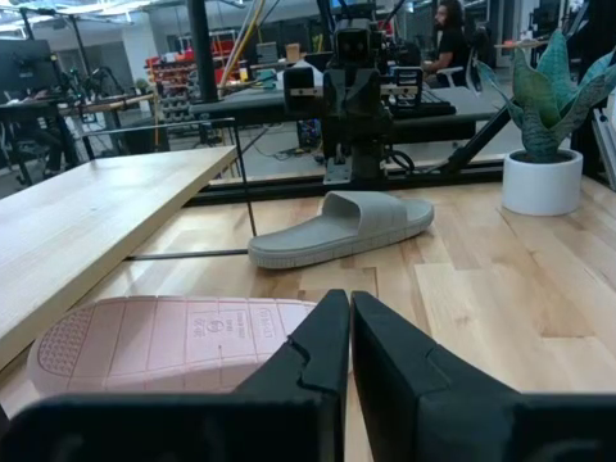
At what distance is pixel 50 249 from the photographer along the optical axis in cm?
29.5

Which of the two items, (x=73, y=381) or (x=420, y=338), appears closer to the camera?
(x=420, y=338)

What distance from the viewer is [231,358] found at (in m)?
0.297

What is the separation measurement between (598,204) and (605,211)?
0.020m

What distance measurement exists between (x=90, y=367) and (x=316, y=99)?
45.3cm

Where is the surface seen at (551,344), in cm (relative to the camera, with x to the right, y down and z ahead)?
(20.3, 9.5, 34.3)

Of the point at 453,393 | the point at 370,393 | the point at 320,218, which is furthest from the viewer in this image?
the point at 320,218

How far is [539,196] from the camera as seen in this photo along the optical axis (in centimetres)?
56.0

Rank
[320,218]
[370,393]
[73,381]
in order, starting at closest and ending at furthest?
[370,393], [73,381], [320,218]

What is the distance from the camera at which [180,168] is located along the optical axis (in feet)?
1.541

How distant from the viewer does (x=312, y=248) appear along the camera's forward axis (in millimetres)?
504

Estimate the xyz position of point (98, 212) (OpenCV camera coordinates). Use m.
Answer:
(-0.182, -0.016, 0.359)

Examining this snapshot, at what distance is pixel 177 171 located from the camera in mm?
459

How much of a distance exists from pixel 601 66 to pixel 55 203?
666 mm

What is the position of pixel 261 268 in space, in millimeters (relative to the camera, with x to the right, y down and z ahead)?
(-59, 48, 525)

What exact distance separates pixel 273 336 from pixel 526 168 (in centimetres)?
43.7

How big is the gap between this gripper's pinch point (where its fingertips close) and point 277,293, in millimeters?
366

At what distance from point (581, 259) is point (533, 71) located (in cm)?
24.5

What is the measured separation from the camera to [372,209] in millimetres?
523

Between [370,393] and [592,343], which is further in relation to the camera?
[592,343]

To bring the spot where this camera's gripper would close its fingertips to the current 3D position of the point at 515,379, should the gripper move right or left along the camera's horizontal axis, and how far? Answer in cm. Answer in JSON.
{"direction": "right", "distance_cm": 14.6}

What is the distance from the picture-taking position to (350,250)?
521mm

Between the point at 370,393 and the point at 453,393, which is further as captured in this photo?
the point at 370,393

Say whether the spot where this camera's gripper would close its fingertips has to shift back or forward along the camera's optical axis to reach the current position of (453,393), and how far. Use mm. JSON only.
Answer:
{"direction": "back", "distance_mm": 52}

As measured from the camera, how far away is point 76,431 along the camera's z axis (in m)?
0.036

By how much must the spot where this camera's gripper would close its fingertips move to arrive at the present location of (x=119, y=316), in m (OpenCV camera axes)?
(-0.152, 0.044, 0.202)

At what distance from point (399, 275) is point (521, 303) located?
128 mm
